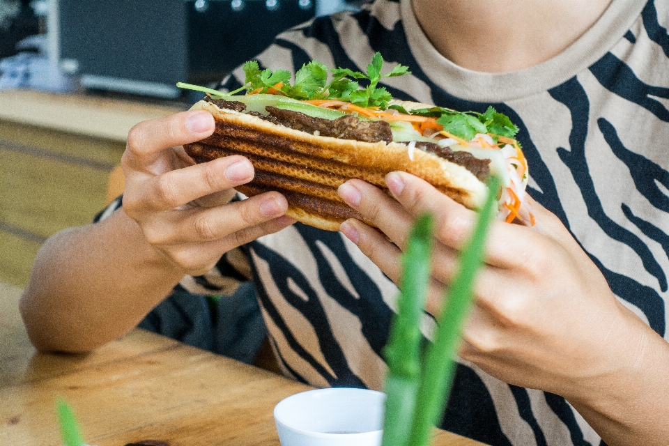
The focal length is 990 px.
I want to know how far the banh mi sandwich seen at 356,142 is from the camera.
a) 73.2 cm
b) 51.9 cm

b)

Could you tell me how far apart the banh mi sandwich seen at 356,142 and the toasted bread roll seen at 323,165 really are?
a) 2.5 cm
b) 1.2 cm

a)

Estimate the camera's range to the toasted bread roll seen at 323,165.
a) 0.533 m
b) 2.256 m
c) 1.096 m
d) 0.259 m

a)

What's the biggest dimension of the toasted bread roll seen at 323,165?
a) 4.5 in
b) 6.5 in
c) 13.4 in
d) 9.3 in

b)

